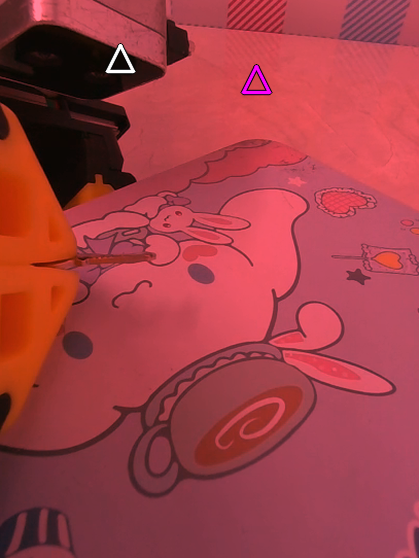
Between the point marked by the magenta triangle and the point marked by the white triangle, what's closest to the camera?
point marked by the white triangle
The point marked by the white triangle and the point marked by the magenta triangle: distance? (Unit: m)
0.347
